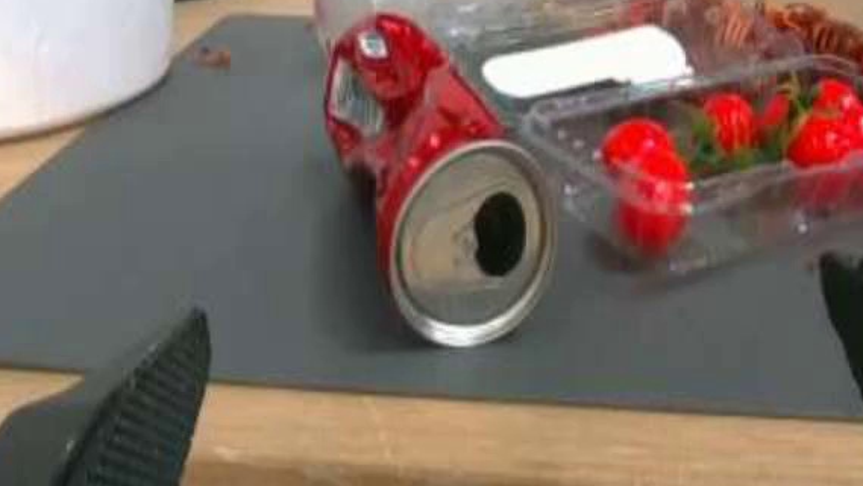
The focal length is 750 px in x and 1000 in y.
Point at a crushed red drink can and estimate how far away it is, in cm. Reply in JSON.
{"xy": [461, 198], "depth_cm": 22.1}
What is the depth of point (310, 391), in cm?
21.9
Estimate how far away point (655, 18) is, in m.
0.45
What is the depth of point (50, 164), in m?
0.34
